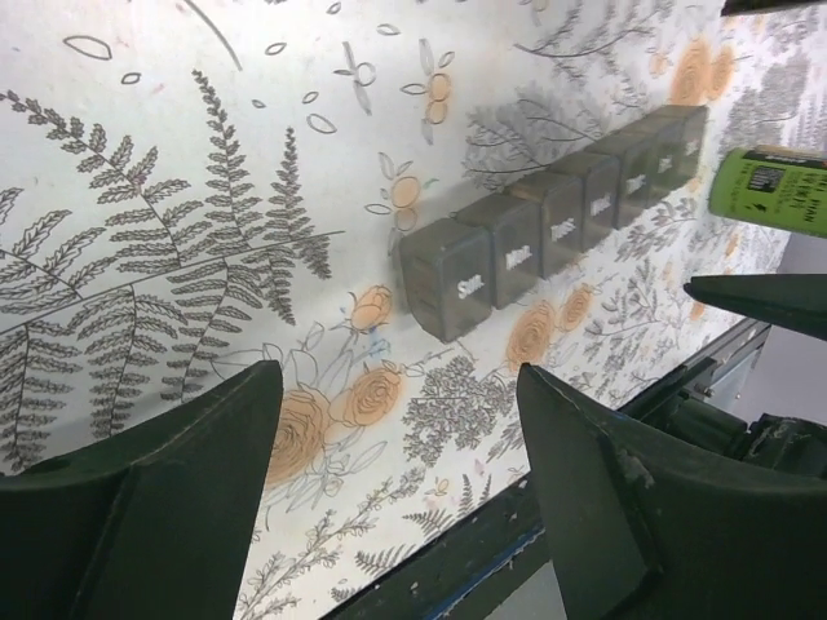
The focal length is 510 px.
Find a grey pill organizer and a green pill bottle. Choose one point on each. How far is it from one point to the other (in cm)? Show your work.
Grey pill organizer: at (472, 261), depth ≈ 18.0 cm
Green pill bottle: at (768, 186), depth ≈ 33.9 cm
Difference in the image plane ≈ 23.3 cm
Depth difference = 33.9 - 18.0 = 15.9 cm
Total distance = √(difference in the image plane² + depth difference²) = √(23.3² + 15.9²) = 28.2 cm
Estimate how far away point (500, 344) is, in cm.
25.4
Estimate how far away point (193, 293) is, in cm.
14.1
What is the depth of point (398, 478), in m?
0.238
